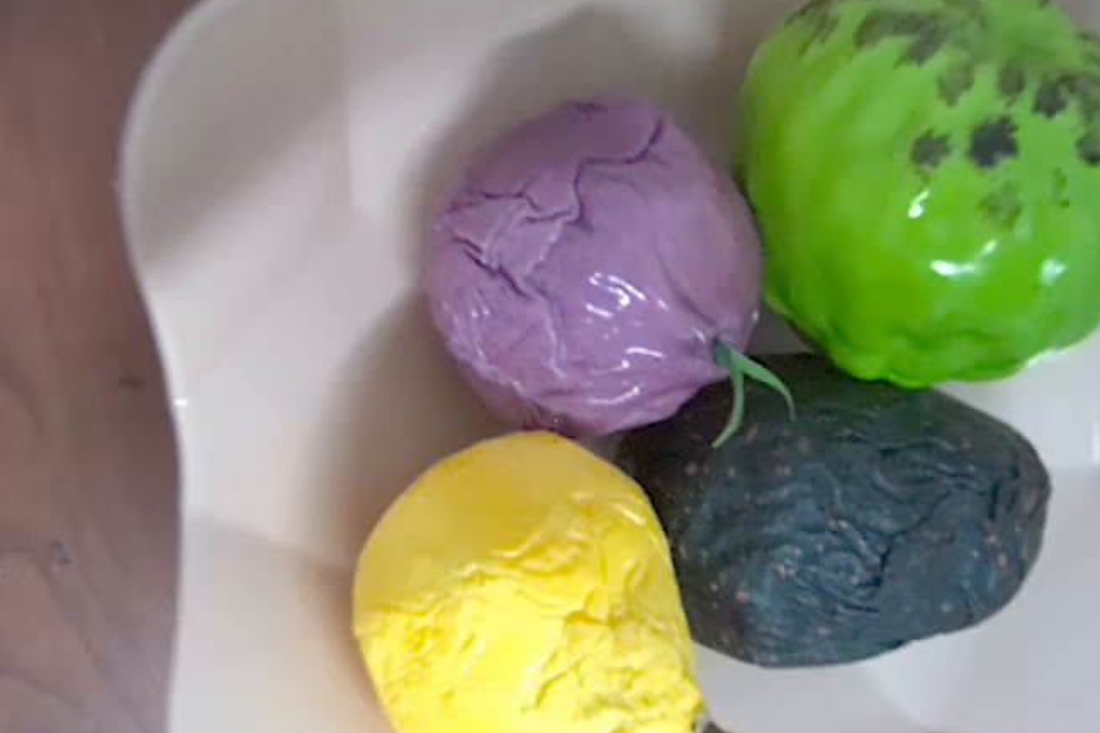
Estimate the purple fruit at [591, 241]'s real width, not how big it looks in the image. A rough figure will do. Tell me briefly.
56 millimeters, roughly.

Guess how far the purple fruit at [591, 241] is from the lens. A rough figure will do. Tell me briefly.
188 millimeters from the camera.

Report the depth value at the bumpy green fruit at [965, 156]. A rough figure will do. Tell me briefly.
It's about 183 millimeters away.

